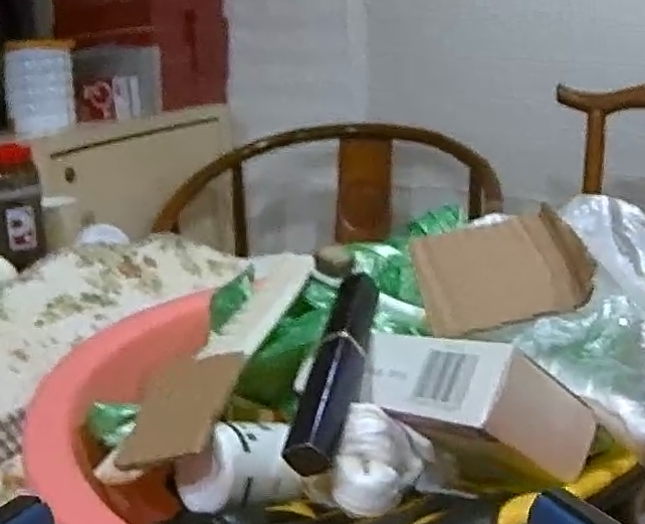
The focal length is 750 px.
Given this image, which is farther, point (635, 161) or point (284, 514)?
point (635, 161)

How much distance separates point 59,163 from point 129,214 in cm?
20.2

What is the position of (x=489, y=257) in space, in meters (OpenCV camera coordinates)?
(0.071, -0.002, 0.312)

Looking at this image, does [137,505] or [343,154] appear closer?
[137,505]

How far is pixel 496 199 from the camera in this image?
132.9 centimetres

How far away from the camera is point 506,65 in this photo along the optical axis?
1536mm

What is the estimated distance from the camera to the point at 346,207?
1.633 m

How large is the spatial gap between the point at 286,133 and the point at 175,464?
137.4 centimetres

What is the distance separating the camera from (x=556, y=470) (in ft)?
0.857

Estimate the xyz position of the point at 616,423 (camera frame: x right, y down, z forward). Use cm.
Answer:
(11.4, 6.1, 26.7)

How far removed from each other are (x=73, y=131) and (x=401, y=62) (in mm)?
767

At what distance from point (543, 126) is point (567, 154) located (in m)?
0.079

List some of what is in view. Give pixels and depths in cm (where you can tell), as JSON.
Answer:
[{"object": "black tube", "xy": [333, 378], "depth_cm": 27.4}, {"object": "clear plastic bag", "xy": [637, 333]}, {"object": "white box", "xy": [476, 388], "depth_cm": 24.7}, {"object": "pink basin", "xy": [104, 433], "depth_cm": 31.7}]

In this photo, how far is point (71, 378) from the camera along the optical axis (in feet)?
1.177

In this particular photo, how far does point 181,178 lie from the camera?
5.024 ft

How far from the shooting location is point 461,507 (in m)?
0.243

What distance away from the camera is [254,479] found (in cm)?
28.4

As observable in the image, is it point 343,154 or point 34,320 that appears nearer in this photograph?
point 34,320
